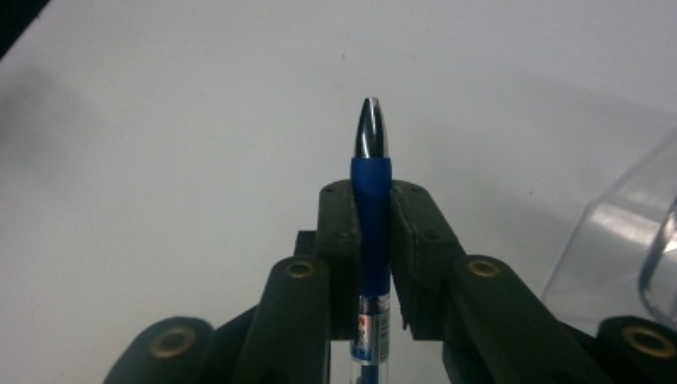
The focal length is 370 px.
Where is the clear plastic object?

It is on the white surface, to the right of the gripper.

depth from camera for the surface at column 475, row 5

0.216 metres.

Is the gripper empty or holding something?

The gripper is holding a blue pen between its jaws.

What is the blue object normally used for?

Writing

